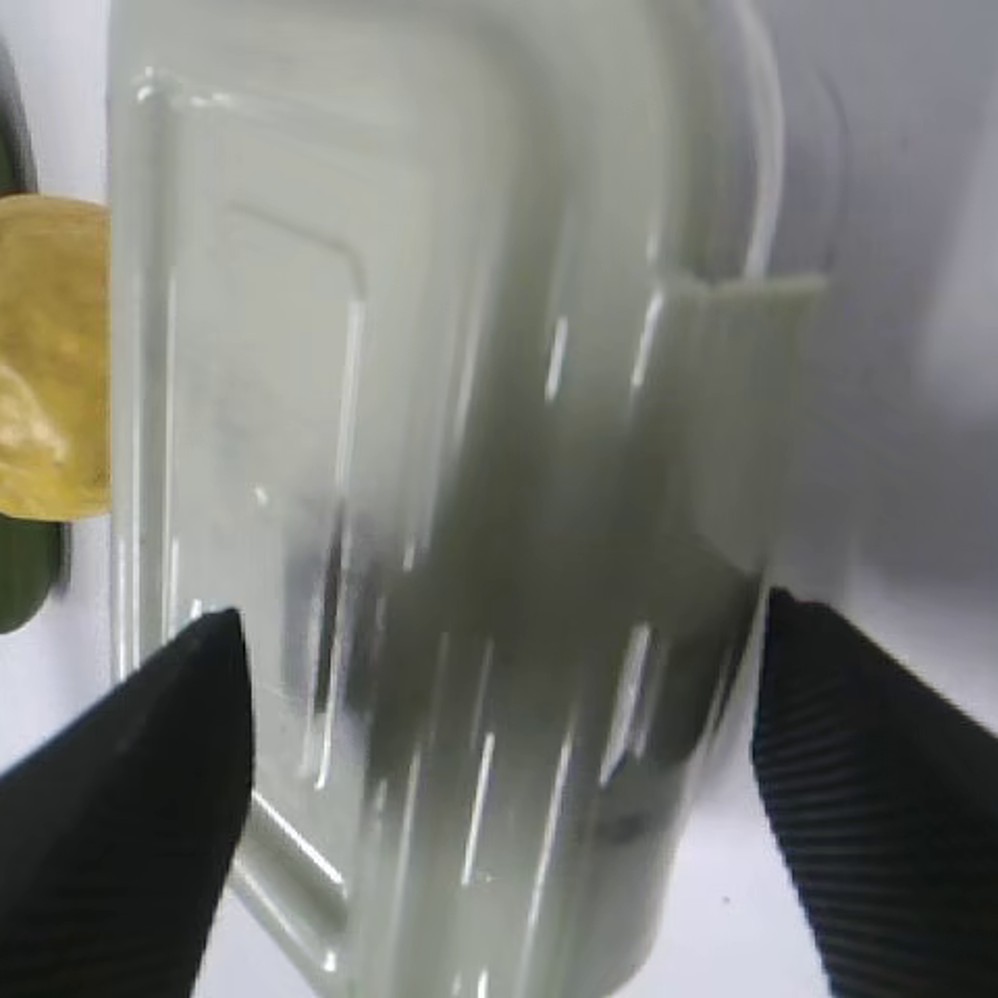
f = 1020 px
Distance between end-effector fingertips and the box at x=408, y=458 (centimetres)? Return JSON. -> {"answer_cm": 3}
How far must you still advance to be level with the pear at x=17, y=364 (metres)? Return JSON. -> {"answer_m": 0.10}
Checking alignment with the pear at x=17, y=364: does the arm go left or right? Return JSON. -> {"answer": "left"}
